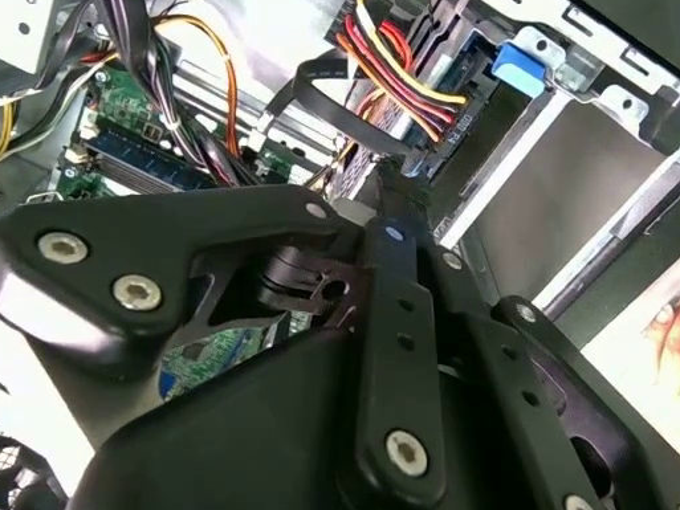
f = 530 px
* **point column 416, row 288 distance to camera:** 99 mm.
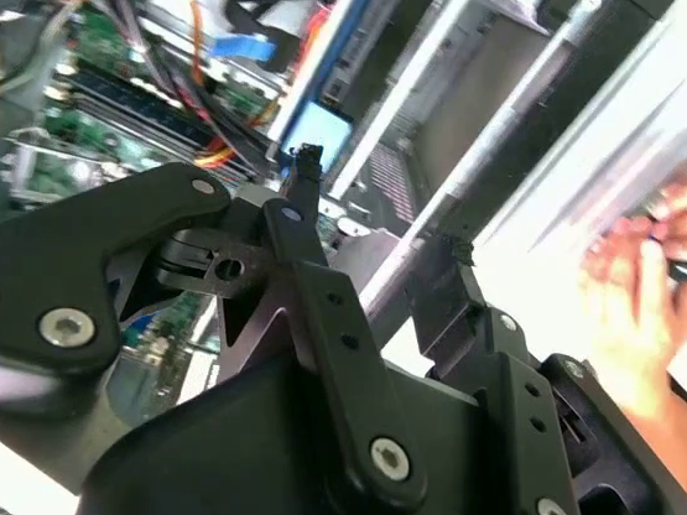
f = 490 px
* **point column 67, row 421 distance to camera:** 64 mm.
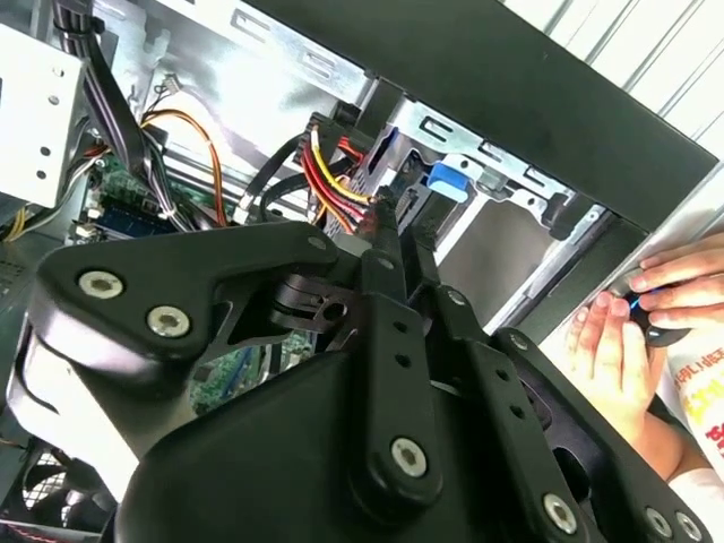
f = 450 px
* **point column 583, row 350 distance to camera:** 431 mm.
